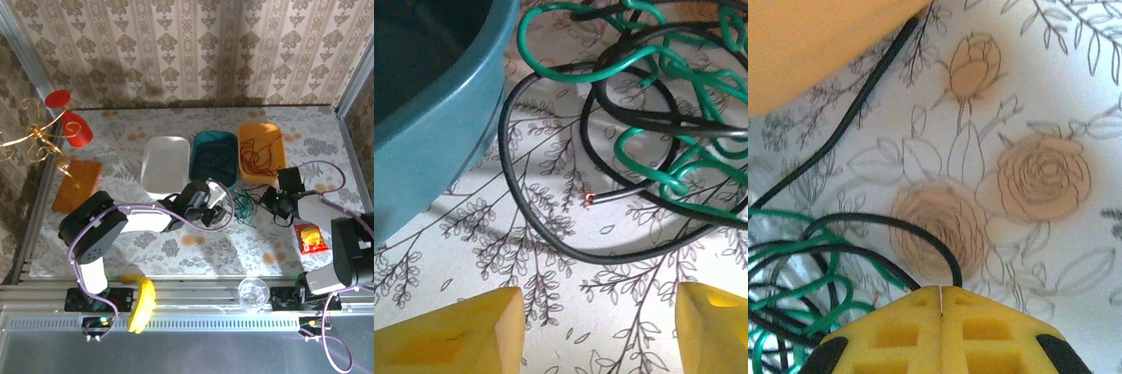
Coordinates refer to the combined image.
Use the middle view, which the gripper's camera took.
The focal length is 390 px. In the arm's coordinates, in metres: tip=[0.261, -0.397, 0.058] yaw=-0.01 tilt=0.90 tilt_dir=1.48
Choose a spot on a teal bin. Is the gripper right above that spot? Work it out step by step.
Teal bin: at (392, 124)
Spot straight below the gripper: (589, 316)
Offset right in the image ≈ -0.044 m
Offset up in the image ≈ 0.033 m
Image right, in the arm's axes = (cos(yaw), sin(yaw)) = (cos(-0.01), sin(-0.01)) = (1.000, -0.010)
Image up, in the arm's axes = (-sin(yaw), cos(yaw)) = (0.010, 1.000)
Move = offset right · image right + offset up · image up = -0.044 · (1.000, -0.010) + 0.033 · (0.010, 1.000) = (-0.044, 0.033) m
Goal = tip + move = (0.261, -0.397) + (-0.044, 0.033) = (0.217, -0.364) m
Distance to move = √((-0.044)² + 0.033²) = 0.055 m
Lined up (within 0.02 m)? 0.055 ≥ 0.02, so no
